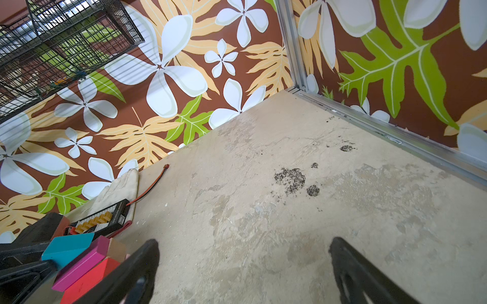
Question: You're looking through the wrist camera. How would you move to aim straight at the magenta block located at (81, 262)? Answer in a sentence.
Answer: The move is 20.3 centimeters to the left and 12.9 centimeters down.

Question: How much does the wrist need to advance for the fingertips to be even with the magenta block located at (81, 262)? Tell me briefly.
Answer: About 7.4 centimeters along the axis.

